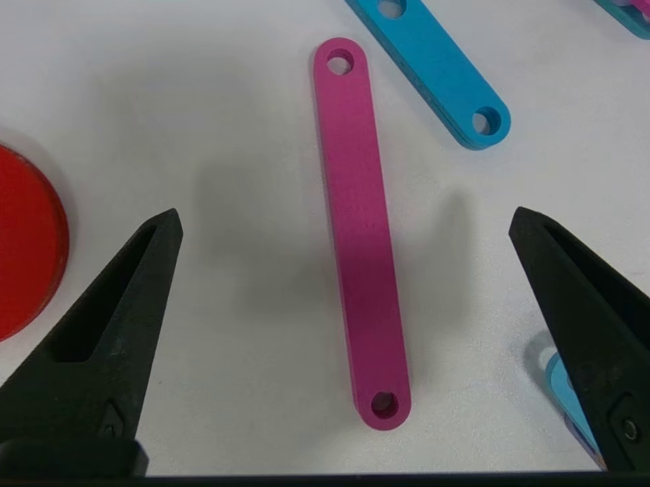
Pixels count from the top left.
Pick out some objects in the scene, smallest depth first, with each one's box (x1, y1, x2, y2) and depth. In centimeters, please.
- pink piece with hole: [313, 38, 411, 430], 14.2 cm
- light blue piece: [545, 354, 599, 453], 14.3 cm
- light blue piece: [347, 0, 511, 149], 14.6 cm

